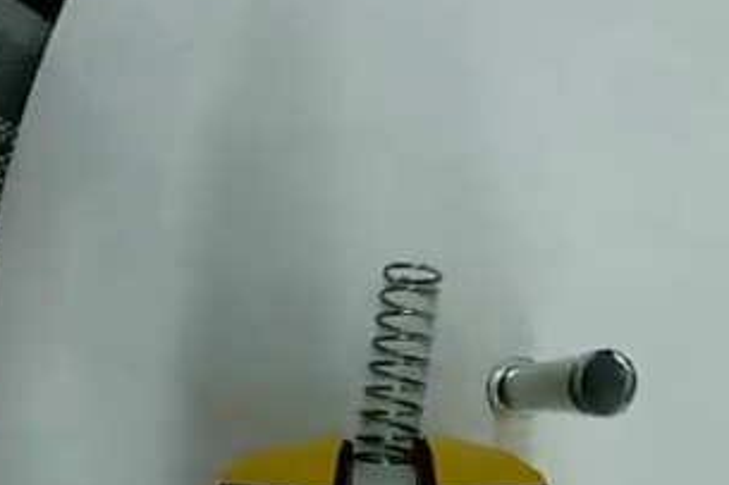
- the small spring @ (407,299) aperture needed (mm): 16
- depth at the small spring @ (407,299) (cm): 13.5
